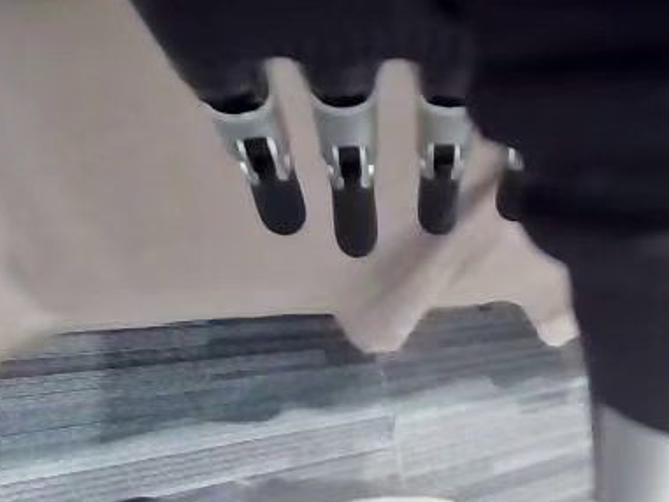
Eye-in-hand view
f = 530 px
Question: I want the one farther from the camera, the surface at x=315, y=471 or the surface at x=48, y=497.
Answer: the surface at x=315, y=471

Question: I want the one farther from the camera, the surface at x=169, y=334 or the surface at x=496, y=171.
Answer: the surface at x=169, y=334

Question: I want the one farther from the camera, the surface at x=11, y=137 or the surface at x=134, y=392.
Answer: the surface at x=134, y=392

Question: Let me check the distance from the surface at x=496, y=171 to the surface at x=122, y=144.
Answer: about 148 mm

Question: Between the surface at x=11, y=137 and the surface at x=315, y=471, how far is it?
Answer: about 485 mm

Question: How far off is the surface at x=122, y=144 from whoever took this picture?
Answer: about 167 mm

